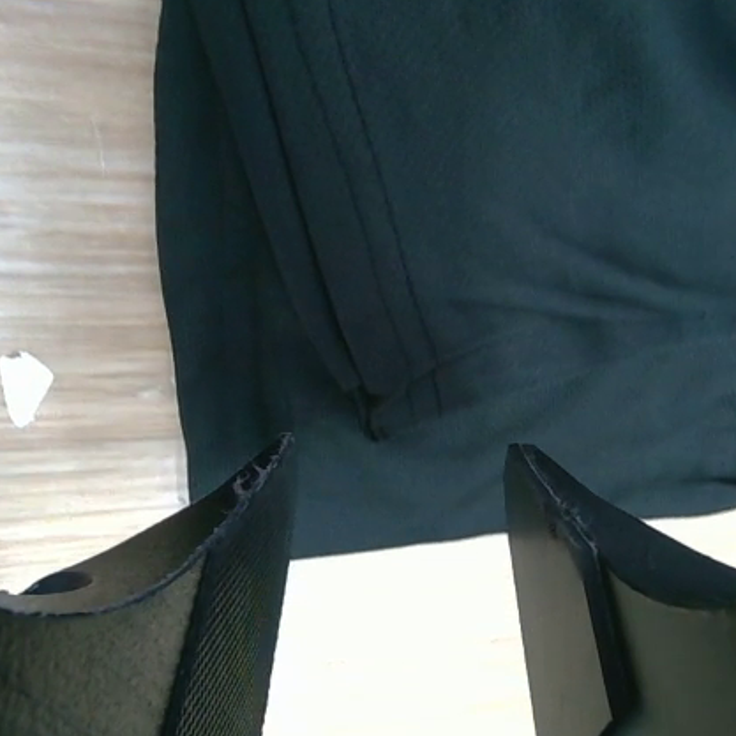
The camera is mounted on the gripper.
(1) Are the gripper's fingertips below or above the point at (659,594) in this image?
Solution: Above
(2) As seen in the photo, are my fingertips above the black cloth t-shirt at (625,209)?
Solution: No
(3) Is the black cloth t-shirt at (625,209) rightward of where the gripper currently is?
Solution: Yes
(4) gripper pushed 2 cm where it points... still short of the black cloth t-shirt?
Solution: Yes
